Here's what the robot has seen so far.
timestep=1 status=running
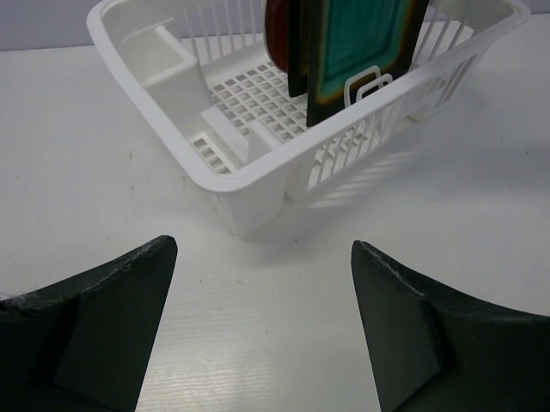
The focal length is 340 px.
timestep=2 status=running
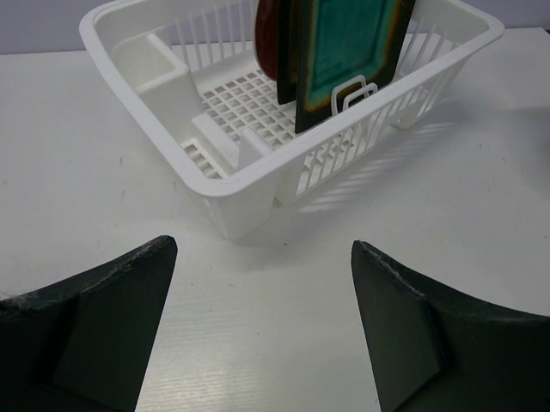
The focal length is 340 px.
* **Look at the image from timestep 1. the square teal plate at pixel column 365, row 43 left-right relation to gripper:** right
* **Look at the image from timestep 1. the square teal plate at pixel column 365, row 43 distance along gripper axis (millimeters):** 357
